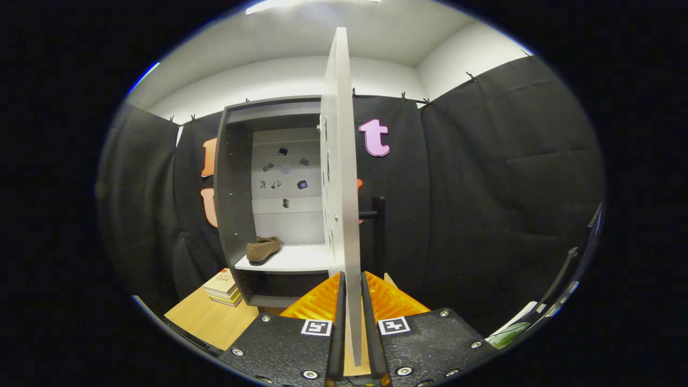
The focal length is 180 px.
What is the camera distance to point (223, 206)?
0.442 m

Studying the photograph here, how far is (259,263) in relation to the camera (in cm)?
47.1

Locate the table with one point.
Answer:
(207, 323)

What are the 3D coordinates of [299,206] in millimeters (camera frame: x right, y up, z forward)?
(-217, -30, 736)

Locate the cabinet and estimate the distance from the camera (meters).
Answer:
(236,177), 0.544 meters

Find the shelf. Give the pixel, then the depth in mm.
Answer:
(293, 261), 521 mm

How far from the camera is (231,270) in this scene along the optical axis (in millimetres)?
426

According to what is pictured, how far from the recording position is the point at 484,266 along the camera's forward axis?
597mm

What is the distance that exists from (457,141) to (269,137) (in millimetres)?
924

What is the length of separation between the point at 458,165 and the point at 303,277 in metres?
0.977

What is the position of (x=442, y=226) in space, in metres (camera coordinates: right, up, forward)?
(0.510, -0.160, 0.865)

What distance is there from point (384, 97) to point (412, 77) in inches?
19.83

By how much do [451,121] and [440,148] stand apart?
188 mm

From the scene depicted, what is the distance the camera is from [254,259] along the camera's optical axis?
44.6cm

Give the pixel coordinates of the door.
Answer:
(339,188)

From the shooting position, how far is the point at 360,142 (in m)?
0.853

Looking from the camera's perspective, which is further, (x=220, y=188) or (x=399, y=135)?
(x=399, y=135)

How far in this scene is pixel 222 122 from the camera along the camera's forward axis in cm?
38.9

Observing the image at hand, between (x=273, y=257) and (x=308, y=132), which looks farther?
(x=308, y=132)

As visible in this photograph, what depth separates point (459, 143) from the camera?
0.729 meters
